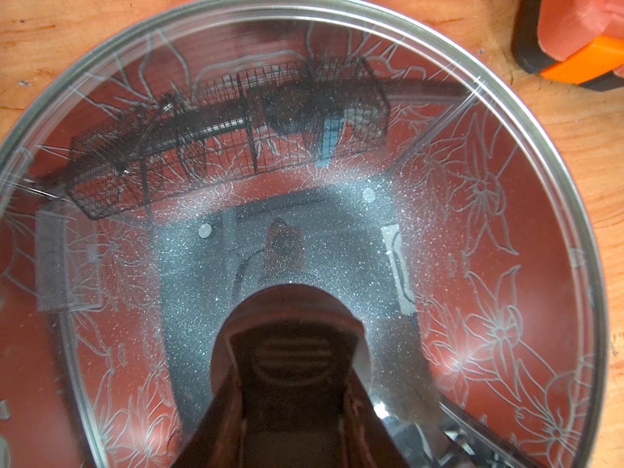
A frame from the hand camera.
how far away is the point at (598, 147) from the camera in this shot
25.1 cm.
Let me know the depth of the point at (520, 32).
23.2 cm.
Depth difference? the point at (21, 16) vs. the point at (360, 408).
10.9 cm.
